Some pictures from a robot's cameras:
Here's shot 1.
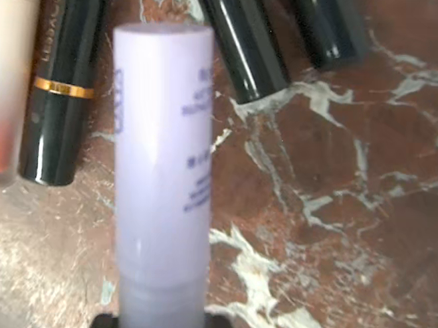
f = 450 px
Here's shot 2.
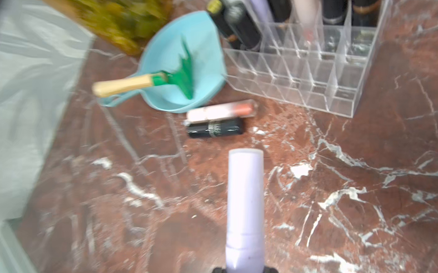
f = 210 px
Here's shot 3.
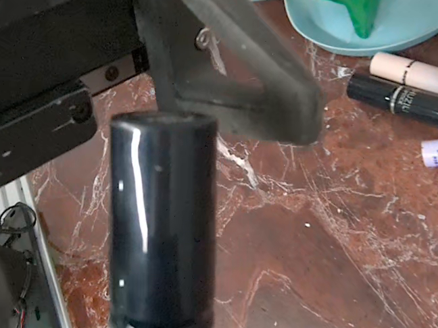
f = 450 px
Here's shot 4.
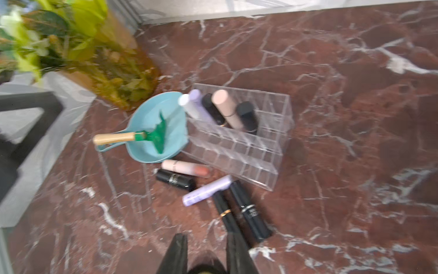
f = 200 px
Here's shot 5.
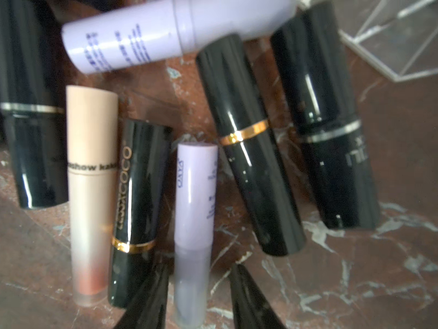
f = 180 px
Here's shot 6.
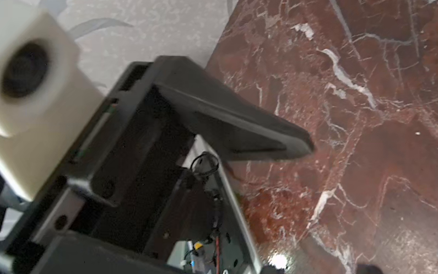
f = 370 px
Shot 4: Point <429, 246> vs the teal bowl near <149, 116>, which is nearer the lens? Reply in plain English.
The closer one is point <429, 246>.

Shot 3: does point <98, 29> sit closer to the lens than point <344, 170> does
yes

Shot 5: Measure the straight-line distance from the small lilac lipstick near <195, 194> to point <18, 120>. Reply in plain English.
Around 0.072 m.

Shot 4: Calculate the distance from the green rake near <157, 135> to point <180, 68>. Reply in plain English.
About 0.169 m.

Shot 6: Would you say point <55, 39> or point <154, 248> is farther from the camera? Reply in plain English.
Point <154, 248> is more distant.

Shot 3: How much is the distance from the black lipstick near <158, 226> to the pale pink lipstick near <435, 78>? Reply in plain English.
About 0.311 m apart.

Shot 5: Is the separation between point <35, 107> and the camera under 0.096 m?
yes

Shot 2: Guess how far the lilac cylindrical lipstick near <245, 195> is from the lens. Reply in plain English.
About 0.087 m from the camera.

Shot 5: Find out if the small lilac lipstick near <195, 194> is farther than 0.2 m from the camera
no

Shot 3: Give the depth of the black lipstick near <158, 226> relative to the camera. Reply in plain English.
Depth: 0.079 m.

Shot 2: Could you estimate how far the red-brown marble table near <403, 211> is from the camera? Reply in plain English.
Somewhere near 0.152 m.

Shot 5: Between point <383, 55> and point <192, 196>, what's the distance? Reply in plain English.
It comes to 0.092 m.

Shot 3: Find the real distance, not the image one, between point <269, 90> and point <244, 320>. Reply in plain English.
Roughly 0.290 m.

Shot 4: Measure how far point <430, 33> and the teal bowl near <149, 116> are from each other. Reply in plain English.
I get 0.462 m.

